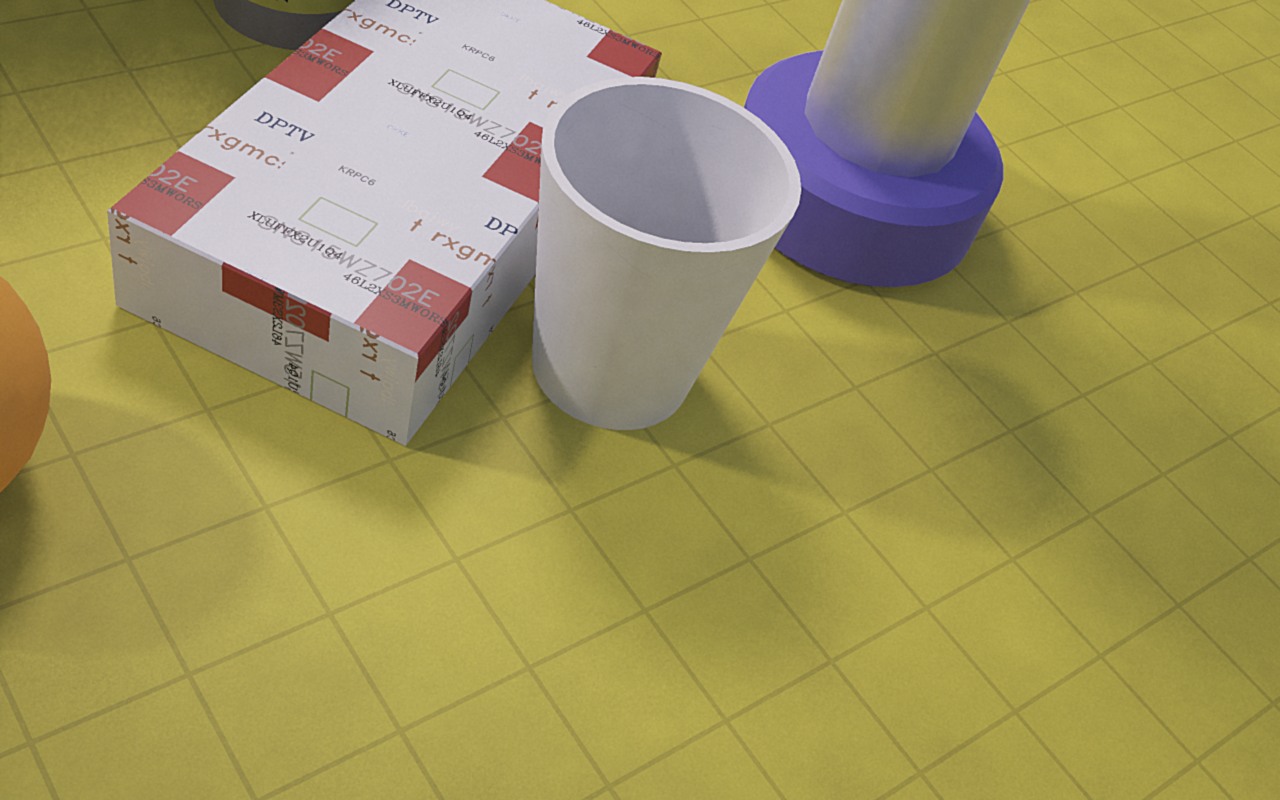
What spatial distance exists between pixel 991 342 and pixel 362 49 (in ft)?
0.725

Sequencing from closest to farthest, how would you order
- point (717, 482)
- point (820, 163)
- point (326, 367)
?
point (326, 367), point (717, 482), point (820, 163)

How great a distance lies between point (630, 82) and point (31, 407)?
0.556 ft

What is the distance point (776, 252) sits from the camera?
0.460 m

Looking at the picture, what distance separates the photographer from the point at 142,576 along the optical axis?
33.2cm

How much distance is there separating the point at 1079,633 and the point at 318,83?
0.269 metres

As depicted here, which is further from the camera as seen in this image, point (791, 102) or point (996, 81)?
point (996, 81)

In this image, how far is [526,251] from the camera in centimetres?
40.4

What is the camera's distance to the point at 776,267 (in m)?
0.455

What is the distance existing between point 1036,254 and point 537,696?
259 mm

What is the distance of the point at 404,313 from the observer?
35.5cm

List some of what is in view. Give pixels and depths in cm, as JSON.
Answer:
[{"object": "cup", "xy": [630, 284], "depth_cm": 34.1}]

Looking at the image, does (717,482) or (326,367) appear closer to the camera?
(326,367)

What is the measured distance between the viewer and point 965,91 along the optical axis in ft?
1.387

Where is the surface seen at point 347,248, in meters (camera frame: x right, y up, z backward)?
(-0.077, 0.040, -0.366)

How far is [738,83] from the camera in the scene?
51.9 cm

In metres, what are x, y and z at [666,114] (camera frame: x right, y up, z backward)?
(0.007, 0.078, -0.377)

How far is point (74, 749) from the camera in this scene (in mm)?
301
